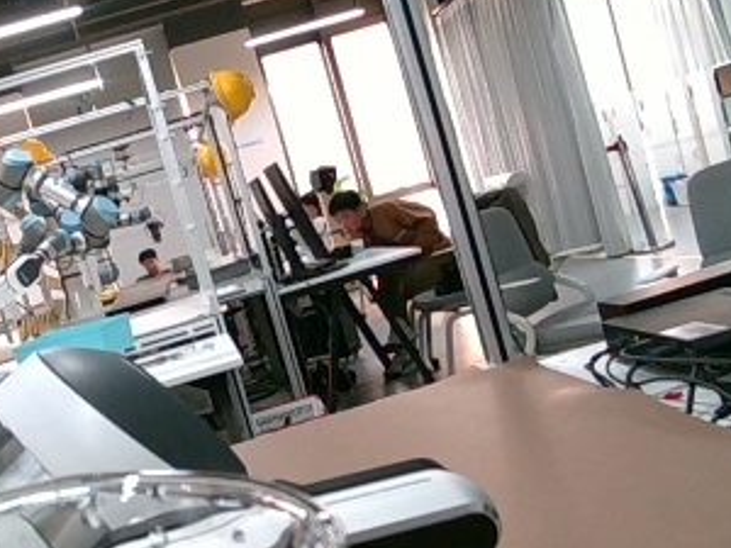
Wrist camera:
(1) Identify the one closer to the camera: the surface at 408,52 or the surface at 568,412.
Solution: The surface at 568,412
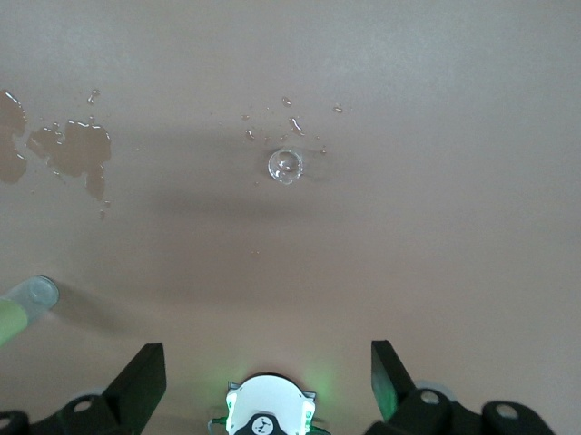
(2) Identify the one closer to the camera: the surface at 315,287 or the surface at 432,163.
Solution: The surface at 432,163
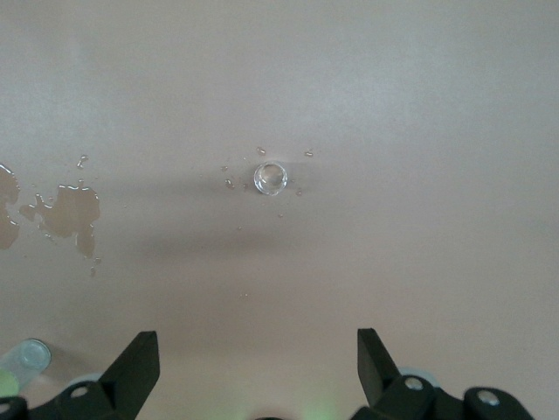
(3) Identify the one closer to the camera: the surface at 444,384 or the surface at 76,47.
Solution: The surface at 76,47
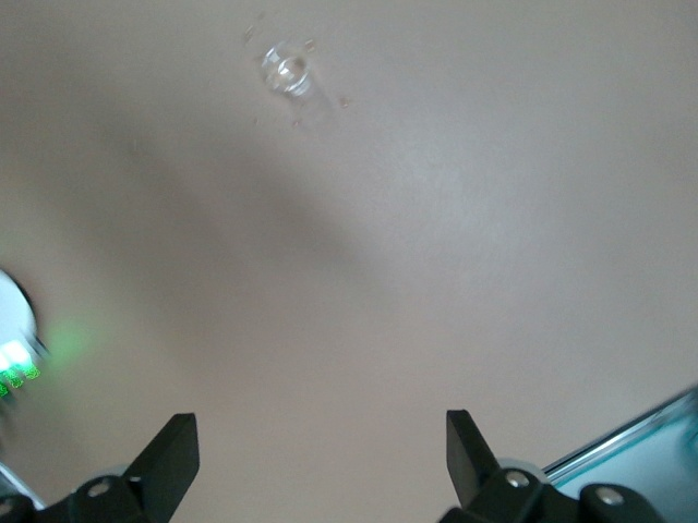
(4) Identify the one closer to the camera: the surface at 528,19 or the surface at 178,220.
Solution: The surface at 528,19
